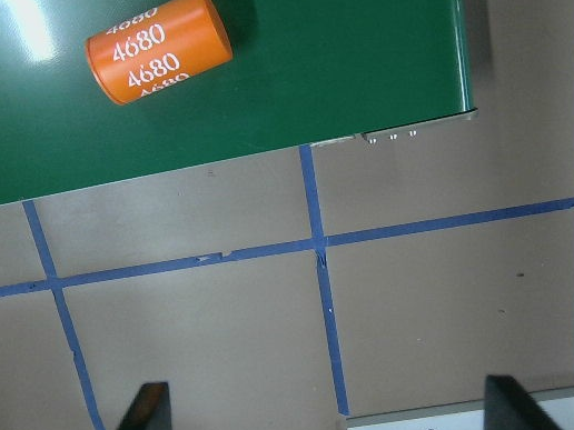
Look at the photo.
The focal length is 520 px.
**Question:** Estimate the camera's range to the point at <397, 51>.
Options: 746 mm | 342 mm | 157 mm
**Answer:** 342 mm

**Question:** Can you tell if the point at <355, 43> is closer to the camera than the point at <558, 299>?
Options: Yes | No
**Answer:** Yes

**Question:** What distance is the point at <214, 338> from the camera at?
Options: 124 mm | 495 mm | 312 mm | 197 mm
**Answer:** 495 mm

